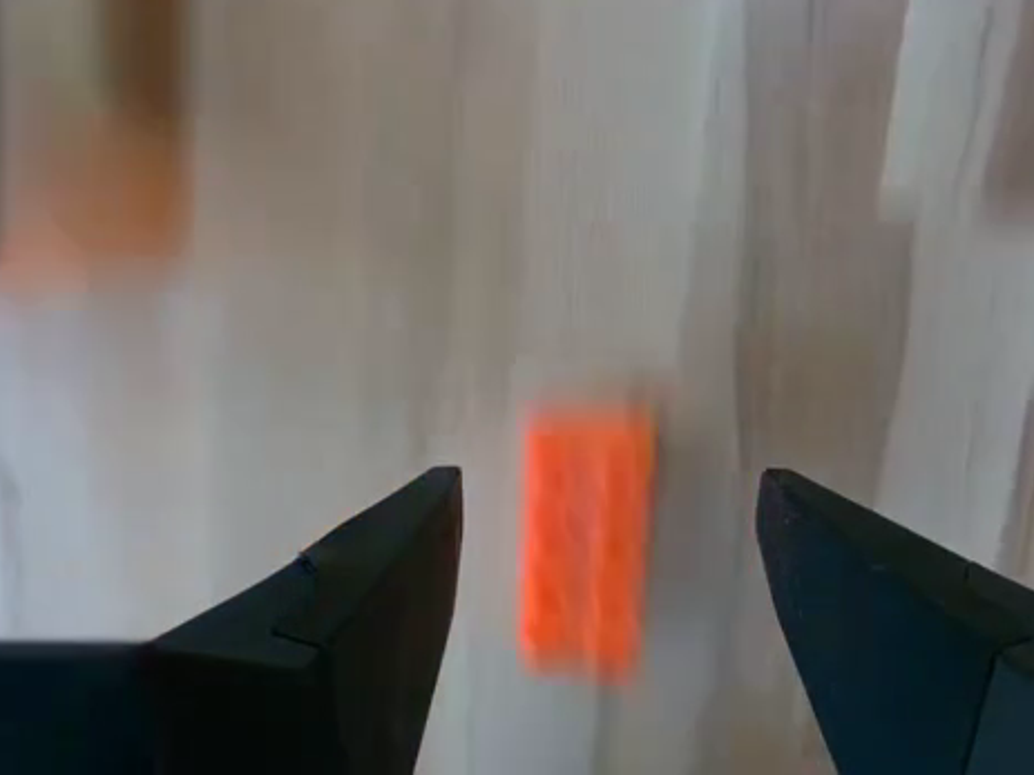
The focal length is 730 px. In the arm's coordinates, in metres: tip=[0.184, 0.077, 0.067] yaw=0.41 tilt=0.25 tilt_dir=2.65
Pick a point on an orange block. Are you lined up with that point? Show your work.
Orange block: pixel (588, 465)
Where the gripper would land: (646, 406)
Gap right in the image ≈ -0.014 m
Gap up in the image ≈ -0.012 m
Image right, in the arm's axes = (cos(yaw), sin(yaw)) = (cos(0.41), sin(0.41)) = (0.917, 0.399)
Image up, in the arm's axes = (-sin(yaw), cos(yaw)) = (-0.399, 0.917)
Move = gap right × image right + gap up × image up = -0.014 × (0.917, 0.399) + (-0.012) × (-0.399, 0.917) = (-0.008, -0.017) m
New position = tip + move = (0.184, 0.077) + (-0.008, -0.017) = (0.176, 0.060) m
Length of the move = √((-0.008)² + (-0.017)²) = 0.019 m
Lined up (within 0.02 m)? 0.019 < 0.02, so yes
